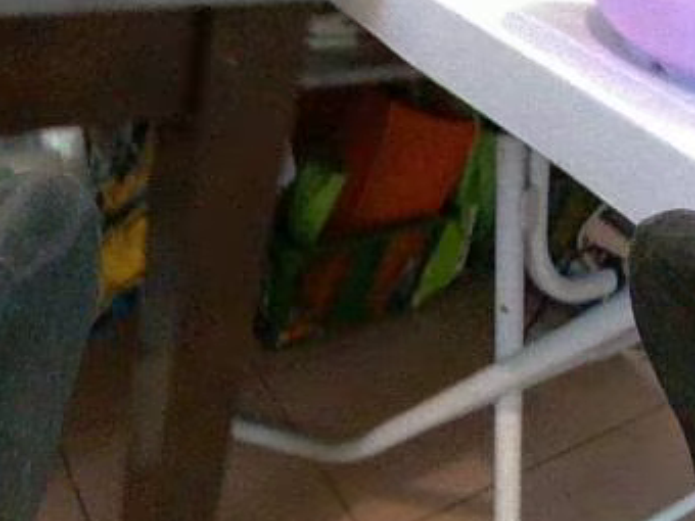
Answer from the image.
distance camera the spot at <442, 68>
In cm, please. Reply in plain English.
The spot at <442, 68> sits 39.6 centimetres from the camera.
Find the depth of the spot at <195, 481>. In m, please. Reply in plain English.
The estimated depth of the spot at <195, 481> from the camera is 0.666 metres.
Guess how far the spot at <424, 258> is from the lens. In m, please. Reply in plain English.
The z-distance from the camera to the spot at <424, 258> is 1.104 metres.
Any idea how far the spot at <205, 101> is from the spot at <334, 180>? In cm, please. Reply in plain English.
Between the spot at <205, 101> and the spot at <334, 180>, the distance is 50.6 centimetres.
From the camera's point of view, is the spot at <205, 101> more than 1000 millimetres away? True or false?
false
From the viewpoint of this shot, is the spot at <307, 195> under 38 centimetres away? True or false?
false
